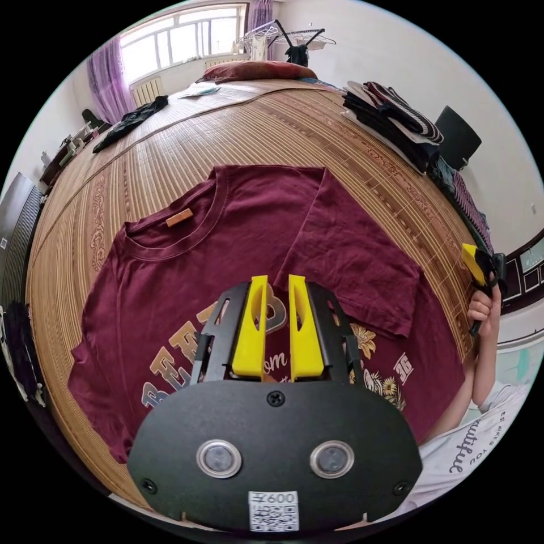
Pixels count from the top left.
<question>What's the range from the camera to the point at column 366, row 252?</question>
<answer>approximately 24.4 cm</answer>
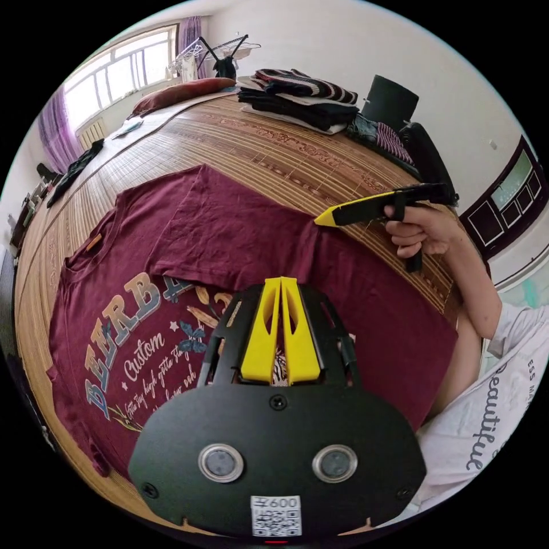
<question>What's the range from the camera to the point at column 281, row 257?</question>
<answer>approximately 22.9 cm</answer>
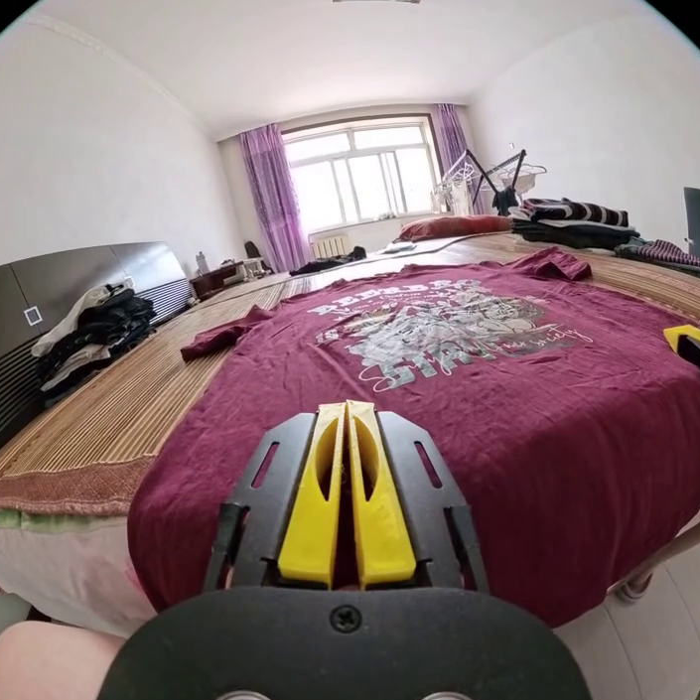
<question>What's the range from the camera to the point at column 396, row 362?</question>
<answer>approximately 30.2 cm</answer>
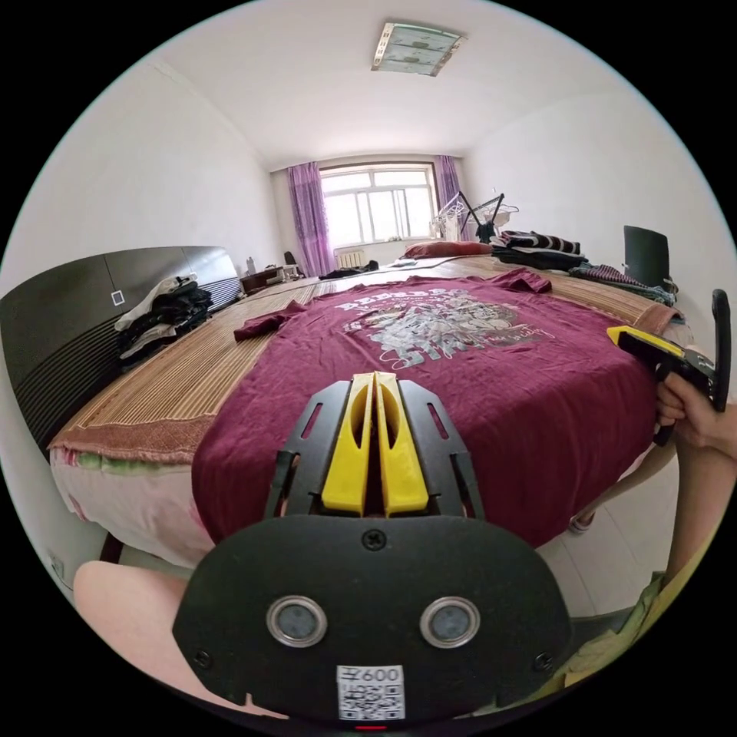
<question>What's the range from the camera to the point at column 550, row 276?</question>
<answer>approximately 54.5 cm</answer>
